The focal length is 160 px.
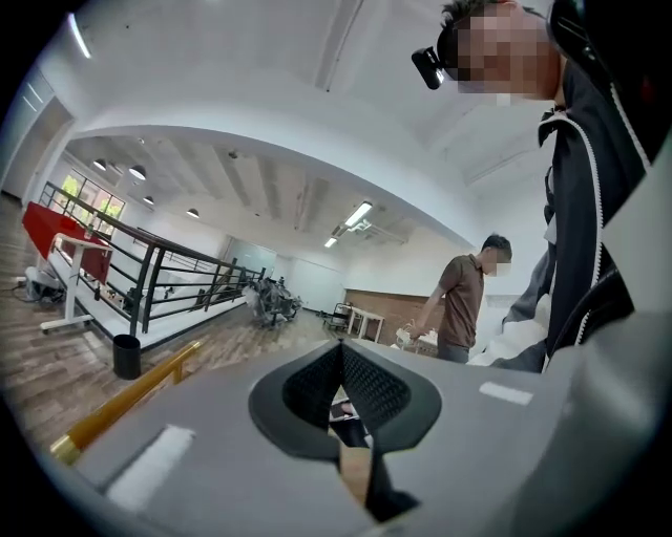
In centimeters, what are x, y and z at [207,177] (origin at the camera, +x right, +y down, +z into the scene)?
(-464.0, -303.9, 426.4)

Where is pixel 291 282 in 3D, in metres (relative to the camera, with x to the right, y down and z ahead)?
(-1.849, 0.787, 6.112)

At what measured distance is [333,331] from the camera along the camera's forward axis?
4211mm

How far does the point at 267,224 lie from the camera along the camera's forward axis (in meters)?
6.07

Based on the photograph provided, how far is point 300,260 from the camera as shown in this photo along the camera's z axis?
6268mm

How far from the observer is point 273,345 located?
2.19m

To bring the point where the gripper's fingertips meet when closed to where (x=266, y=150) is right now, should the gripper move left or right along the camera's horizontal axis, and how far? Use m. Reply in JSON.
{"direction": "left", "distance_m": 0.700}

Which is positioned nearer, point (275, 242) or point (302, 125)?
point (302, 125)

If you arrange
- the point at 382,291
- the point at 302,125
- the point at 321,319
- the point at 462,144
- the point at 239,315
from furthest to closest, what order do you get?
1. the point at 321,319
2. the point at 382,291
3. the point at 239,315
4. the point at 462,144
5. the point at 302,125

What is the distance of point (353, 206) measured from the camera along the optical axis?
13.381ft

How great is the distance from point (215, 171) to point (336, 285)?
6.09 m

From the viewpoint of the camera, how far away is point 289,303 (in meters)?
3.78

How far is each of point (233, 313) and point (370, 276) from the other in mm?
4013

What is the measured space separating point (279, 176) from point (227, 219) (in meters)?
3.56

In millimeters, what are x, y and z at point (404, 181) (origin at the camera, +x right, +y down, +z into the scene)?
(740, -900, 1564)

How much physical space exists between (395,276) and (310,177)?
316.3 cm

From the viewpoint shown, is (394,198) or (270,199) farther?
(270,199)

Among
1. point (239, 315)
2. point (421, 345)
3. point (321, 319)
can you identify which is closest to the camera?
point (421, 345)

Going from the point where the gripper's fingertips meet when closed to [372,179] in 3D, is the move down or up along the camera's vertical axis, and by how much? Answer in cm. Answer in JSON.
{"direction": "up", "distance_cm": 86.9}

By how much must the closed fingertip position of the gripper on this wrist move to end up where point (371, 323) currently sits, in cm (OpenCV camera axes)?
(96.4, 172.4, 428.3)

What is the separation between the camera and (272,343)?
7.402 ft

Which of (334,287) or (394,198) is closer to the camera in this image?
(394,198)

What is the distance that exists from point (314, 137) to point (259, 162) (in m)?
2.74

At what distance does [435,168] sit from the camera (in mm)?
1775

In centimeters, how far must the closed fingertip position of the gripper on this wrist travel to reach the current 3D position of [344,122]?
216.9

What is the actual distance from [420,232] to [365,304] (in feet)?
9.29

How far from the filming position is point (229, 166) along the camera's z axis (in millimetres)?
3693
